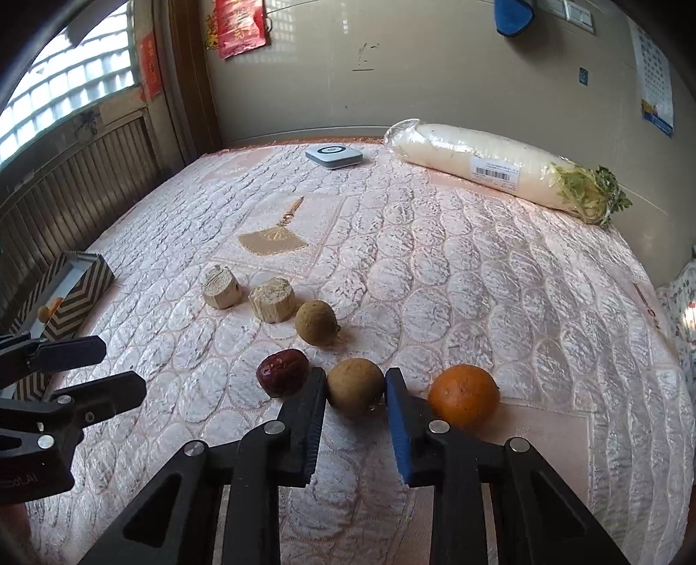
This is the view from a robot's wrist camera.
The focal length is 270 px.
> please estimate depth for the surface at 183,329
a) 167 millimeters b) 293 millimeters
a
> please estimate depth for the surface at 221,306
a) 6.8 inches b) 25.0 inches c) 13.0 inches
a
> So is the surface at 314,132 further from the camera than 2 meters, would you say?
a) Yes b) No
b
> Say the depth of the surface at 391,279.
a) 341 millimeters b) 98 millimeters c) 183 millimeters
c
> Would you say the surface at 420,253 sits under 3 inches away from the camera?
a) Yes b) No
b
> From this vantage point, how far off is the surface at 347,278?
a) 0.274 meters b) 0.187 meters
b
